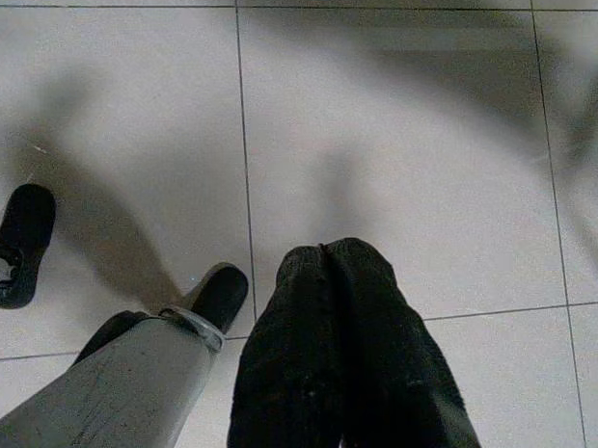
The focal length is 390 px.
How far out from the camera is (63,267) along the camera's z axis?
59.3 centimetres

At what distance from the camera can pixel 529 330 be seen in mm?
679

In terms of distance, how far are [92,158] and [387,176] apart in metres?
0.481

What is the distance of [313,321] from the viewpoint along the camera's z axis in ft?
0.209

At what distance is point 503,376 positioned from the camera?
26.25 inches

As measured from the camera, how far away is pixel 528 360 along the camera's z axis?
674 mm

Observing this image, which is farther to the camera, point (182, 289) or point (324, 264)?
point (182, 289)

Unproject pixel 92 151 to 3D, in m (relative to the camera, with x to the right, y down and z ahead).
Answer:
(-0.328, -0.115, 0.610)

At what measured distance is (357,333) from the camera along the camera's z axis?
6.4 centimetres

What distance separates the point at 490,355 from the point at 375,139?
42.0 centimetres

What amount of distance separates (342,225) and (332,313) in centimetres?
58.1

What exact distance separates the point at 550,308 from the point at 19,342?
2.845ft

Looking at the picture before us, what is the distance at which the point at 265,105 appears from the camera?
64.4 cm

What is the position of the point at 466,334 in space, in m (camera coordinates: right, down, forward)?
(0.285, 0.189, 0.664)

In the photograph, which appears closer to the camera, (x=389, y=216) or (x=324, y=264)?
(x=324, y=264)

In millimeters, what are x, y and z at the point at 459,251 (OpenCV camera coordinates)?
(277, 48, 673)

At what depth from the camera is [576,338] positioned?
68.7 cm

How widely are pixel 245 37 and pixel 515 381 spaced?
74.5 centimetres

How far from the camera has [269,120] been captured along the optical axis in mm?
643

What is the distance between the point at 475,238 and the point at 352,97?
1.070 feet
